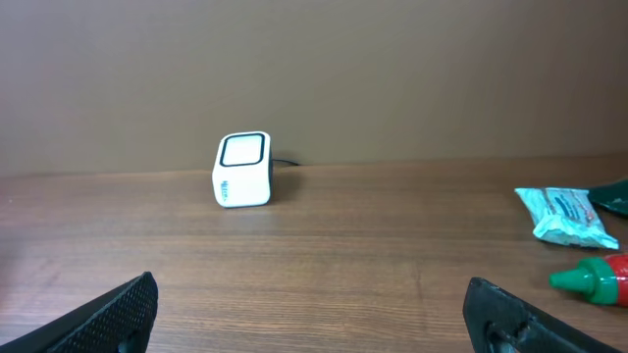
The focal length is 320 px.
Left/right offset of the pale green toilet tissue packet at column 567, row 224 with respect to the end effector? Answer: Just about 291 millimeters right.
How far into the scene is the pale green toilet tissue packet at column 567, row 224, counting from the camera? Answer: That's 358 millimeters.
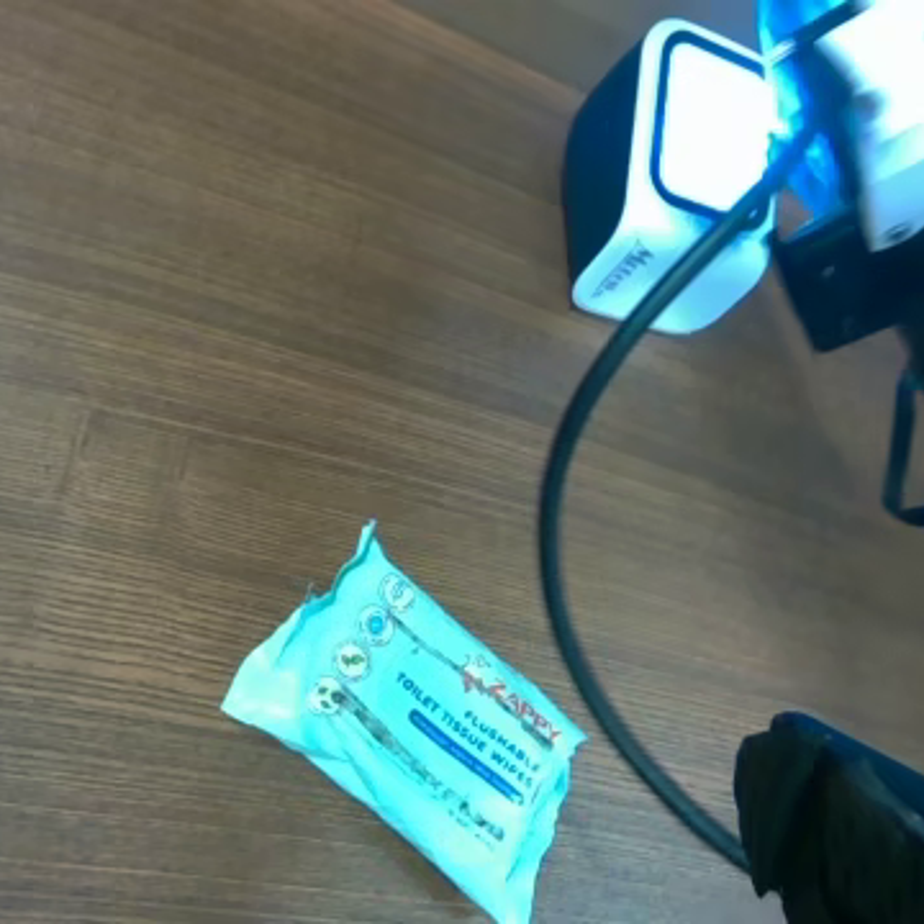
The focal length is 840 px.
Left/right offset of the crinkled packet at column 376, row 689 with respect to the end effector? Answer: Just about 4 millimeters right.
How far into the scene is the crinkled packet at column 376, row 689, counting from the camera? Answer: That's 280 millimeters.
